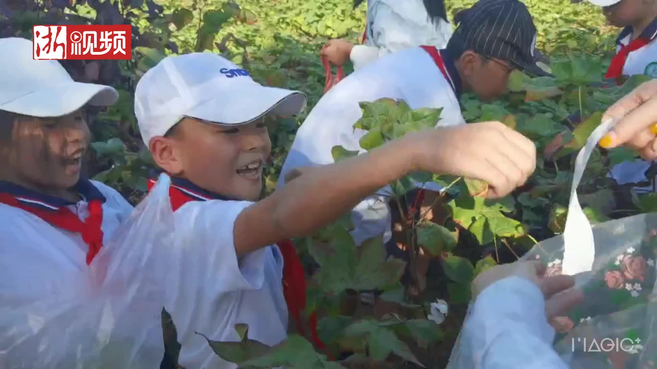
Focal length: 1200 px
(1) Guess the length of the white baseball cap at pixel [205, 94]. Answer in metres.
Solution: 0.24 meters
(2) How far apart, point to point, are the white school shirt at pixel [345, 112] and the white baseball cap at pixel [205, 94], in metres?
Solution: 0.50 meters
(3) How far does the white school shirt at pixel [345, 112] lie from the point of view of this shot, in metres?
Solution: 2.14 meters
